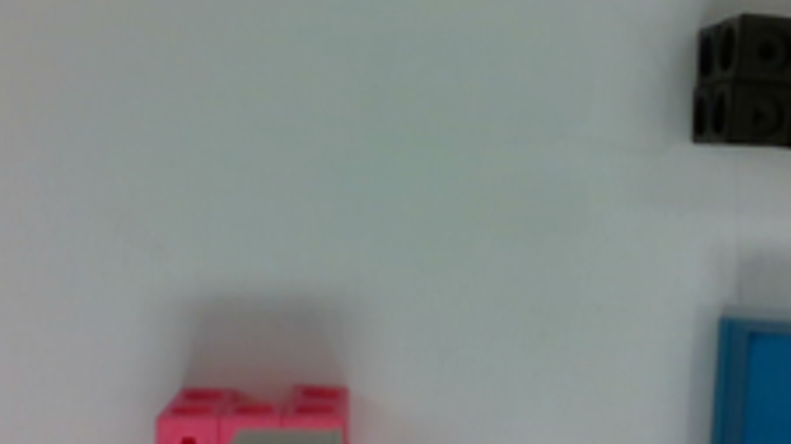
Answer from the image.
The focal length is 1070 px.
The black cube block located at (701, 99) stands 0.016 m high.
